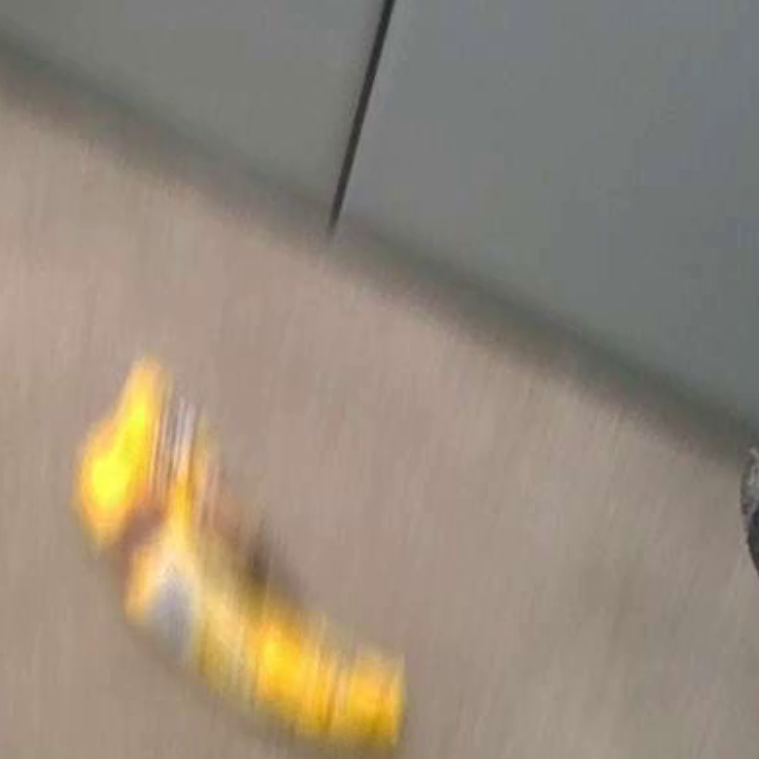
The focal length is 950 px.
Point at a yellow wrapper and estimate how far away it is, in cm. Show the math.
Pixel: (231, 603)
Opposite edges: (93, 429), (357, 756)
Size in the image = sqrt((357 - 93)**2 + (756 - 429)**2) = 420 px
True size ~ 20.7 cm
Distance from the camera = focal length * true size / size in the image = 950 * 20.7 / 420 = 46.8 cm
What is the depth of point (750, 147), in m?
0.653
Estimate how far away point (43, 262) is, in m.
0.655
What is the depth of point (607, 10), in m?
0.649
